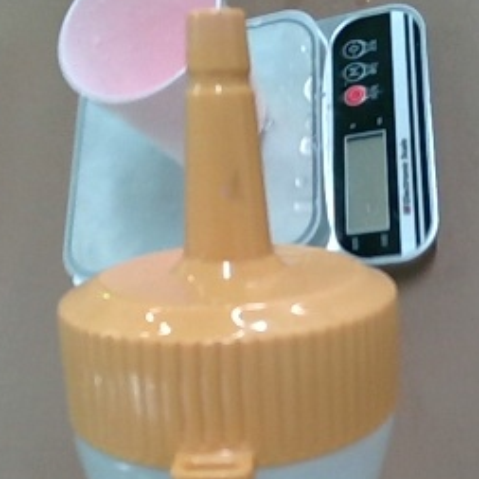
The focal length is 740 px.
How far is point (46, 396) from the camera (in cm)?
41.2
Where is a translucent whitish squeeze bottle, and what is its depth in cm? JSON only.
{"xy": [231, 358], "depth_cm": 8.4}
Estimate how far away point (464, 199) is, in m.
0.37
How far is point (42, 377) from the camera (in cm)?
41.7
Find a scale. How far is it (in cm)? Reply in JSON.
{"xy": [339, 84], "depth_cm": 38.5}
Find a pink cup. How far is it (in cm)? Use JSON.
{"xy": [122, 46], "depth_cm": 31.2}
